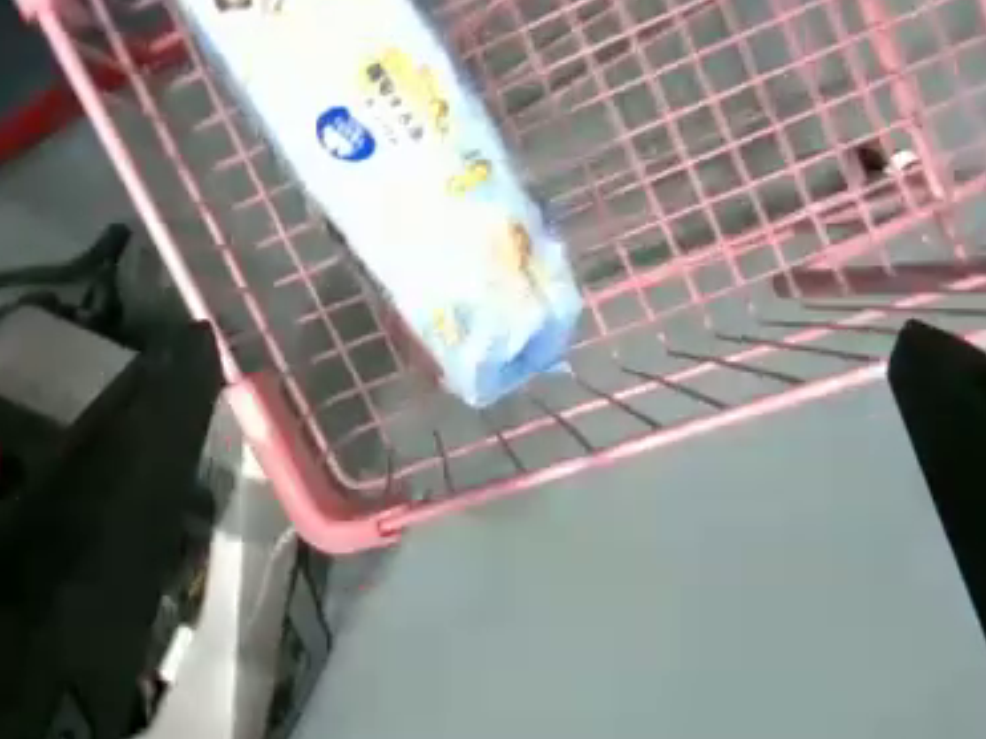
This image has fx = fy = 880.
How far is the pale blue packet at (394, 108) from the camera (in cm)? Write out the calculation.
True size ≈ 7.8 cm
Edge pixels: (297, 179), (455, 65)
Size in the image = √((455 − 297)² + (179 − 65)²) = 195 px
Depth = focal length × true size ÷ size in the image = 880 × 7.8 ÷ 195 = 35.2 cm
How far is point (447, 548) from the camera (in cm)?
95.1
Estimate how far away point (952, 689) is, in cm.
97.9
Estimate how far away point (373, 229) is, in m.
0.35
